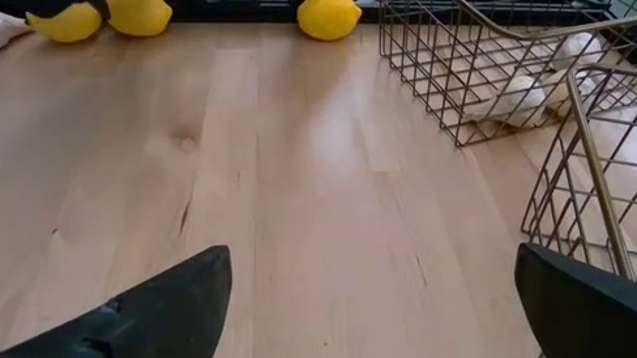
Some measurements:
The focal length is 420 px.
the point at column 406, row 261 depth (from camera) (meters) ... 0.292
the point at column 60, row 272 camera range (meters) ... 0.278
estimated 3D distance, the point at column 82, row 156 to the point at column 375, row 124 (meters) ... 0.252
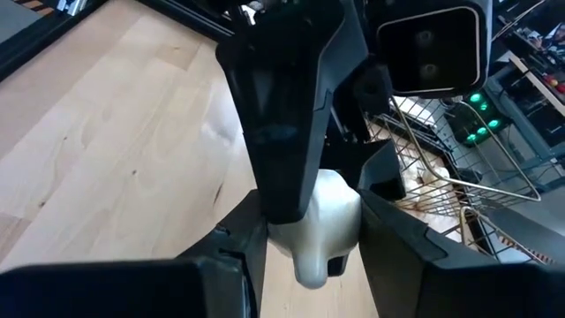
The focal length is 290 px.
the point at column 275, row 43 depth (from camera) (meters) ... 0.110
the point at column 116, row 64 camera range (meters) ... 0.360
estimated 3D distance, the point at column 274, row 30 to the point at column 275, row 43 (meters) ... 0.005
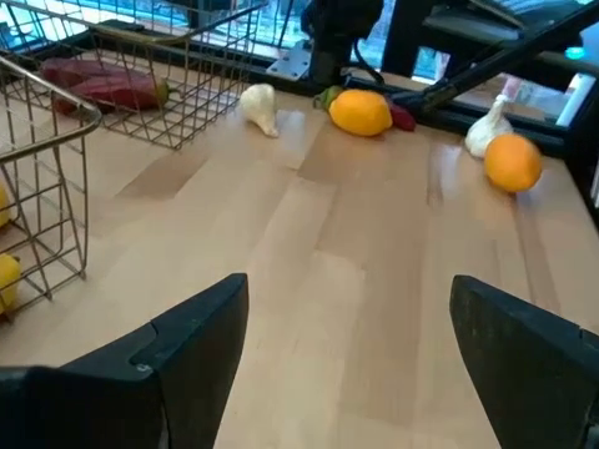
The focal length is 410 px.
the point at column 488, row 126 depth (from camera) (meters) ... 0.510
the point at column 404, row 99 camera range (meters) ... 0.567
estimated 3D distance, the point at column 404, row 99 to the point at column 352, row 278 (meters) ... 0.337
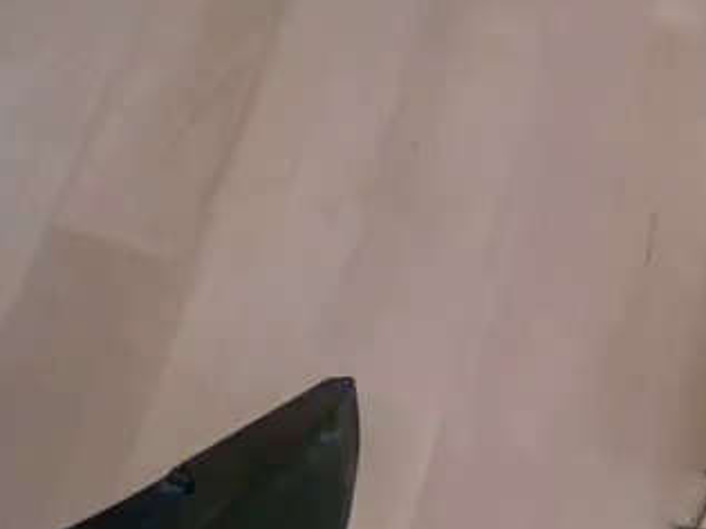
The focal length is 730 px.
the point at column 59, row 140 depth (from camera) (meters) ... 0.258
the point at column 433, row 158 camera range (meters) ... 0.275
estimated 3D distance, the point at column 583, row 106 to the point at column 59, row 140 (meters) ... 0.192
